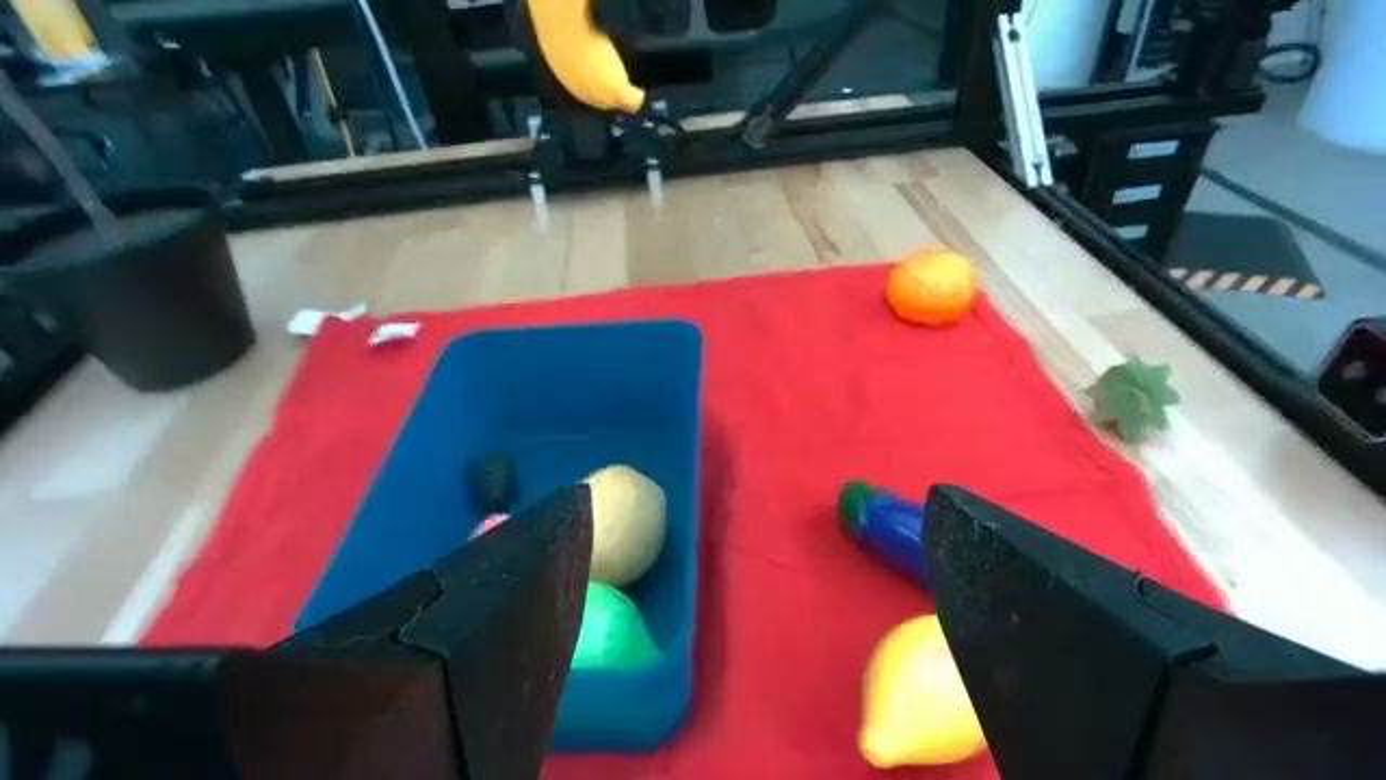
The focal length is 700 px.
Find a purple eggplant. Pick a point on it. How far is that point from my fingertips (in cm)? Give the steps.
Where the fingertips would meet: at (764, 520), depth ≈ 11.0 cm
Purple eggplant: at (882, 518), depth ≈ 28.6 cm
Ahead = object depth - fingertip depth = 28.6 - 11.0 = 17.6 cm
Right of the fingertips ≈ 6.5 cm
Down from the fingertips ≈ 3.0 cm
Distance = √(ahead² + right² + down²) = √(17.6² + 6.5² + 3.0²) = 19.0 cm
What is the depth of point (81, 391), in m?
0.455
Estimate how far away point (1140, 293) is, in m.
0.462
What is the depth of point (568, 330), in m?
0.345
